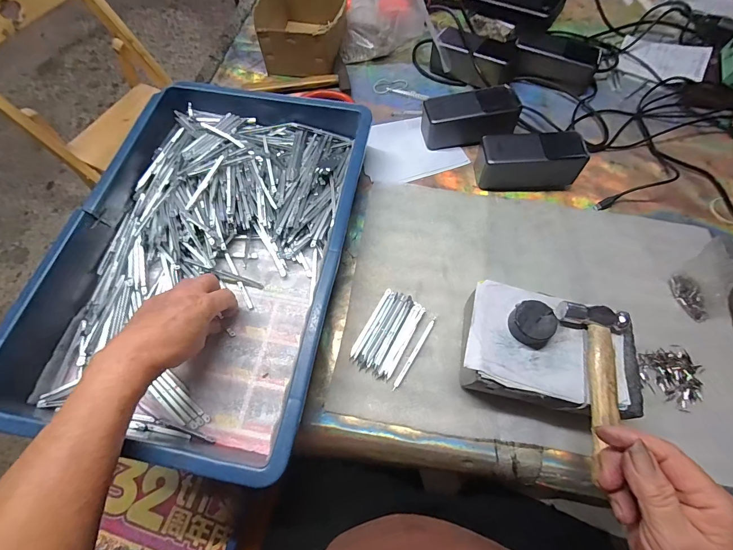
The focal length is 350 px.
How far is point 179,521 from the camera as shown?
1.809 ft

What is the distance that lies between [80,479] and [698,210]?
2.314 feet

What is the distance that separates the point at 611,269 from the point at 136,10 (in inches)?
74.59

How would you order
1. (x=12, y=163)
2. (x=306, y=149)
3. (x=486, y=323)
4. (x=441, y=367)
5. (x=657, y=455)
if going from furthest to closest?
1. (x=12, y=163)
2. (x=306, y=149)
3. (x=441, y=367)
4. (x=486, y=323)
5. (x=657, y=455)

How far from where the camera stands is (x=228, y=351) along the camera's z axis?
386 millimetres

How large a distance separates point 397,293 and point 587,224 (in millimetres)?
271

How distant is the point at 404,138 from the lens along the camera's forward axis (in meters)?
0.523

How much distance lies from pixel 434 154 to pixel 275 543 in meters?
0.515

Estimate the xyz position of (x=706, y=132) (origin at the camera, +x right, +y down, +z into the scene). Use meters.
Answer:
(0.502, -0.210, 0.517)

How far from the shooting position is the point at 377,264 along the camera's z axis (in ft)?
1.442

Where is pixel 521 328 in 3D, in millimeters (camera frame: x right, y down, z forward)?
(143, 50, 323)

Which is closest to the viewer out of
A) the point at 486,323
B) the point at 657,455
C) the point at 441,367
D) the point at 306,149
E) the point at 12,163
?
the point at 657,455

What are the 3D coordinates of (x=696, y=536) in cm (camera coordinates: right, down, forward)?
(19.1, 15.1, 20.3)

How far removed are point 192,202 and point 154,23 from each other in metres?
1.479

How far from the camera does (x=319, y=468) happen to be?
395 millimetres

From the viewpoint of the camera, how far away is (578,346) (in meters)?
0.333

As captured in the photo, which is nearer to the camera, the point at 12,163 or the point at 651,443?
the point at 651,443

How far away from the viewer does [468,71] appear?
0.553m

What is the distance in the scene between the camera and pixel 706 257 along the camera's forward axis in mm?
381

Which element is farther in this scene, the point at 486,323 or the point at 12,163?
the point at 12,163

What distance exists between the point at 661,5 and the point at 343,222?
724 millimetres

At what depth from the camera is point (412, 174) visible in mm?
494

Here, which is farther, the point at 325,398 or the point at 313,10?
the point at 313,10
